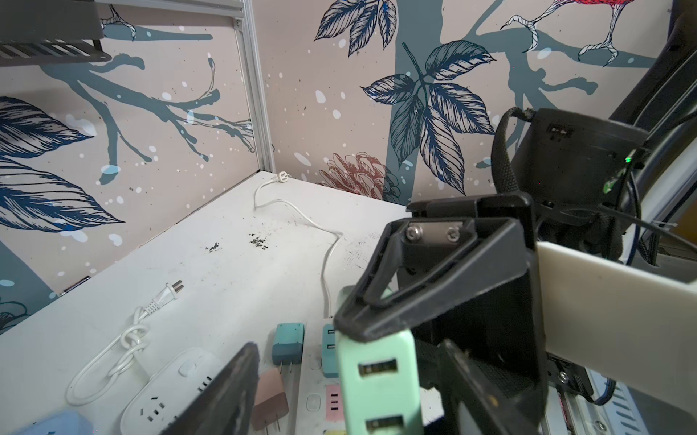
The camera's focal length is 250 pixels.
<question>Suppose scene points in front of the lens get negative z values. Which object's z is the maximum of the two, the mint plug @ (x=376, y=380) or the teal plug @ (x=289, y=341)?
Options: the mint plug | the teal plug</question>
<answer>the mint plug</answer>
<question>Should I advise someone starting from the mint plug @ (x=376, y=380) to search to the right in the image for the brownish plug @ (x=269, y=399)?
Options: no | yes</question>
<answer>no</answer>
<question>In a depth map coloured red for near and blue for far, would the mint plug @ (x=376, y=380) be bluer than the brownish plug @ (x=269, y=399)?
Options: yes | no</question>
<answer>no</answer>
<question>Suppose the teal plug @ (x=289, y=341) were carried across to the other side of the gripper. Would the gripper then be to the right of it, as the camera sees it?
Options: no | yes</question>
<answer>no</answer>
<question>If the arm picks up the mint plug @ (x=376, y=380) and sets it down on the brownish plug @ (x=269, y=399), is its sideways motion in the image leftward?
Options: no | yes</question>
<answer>yes</answer>
